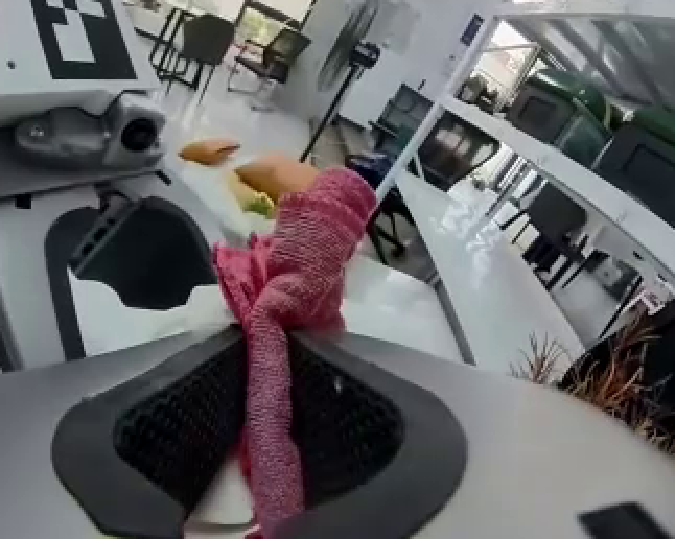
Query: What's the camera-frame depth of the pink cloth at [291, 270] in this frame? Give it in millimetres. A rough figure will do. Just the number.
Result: 106
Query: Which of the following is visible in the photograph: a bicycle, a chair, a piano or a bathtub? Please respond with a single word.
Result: Chair
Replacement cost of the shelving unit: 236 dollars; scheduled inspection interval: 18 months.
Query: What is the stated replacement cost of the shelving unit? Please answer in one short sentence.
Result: The stated replacement cost of the shelving unit is 236 dollars.
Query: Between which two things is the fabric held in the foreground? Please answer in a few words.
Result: Between the gripper's black jaws
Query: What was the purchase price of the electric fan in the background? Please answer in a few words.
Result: The photograph cannot show that.
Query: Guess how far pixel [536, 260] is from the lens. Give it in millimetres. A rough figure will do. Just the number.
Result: 2560
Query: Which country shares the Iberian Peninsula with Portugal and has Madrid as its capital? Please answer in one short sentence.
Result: The country is Spain.
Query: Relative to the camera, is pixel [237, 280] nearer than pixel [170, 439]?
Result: No.
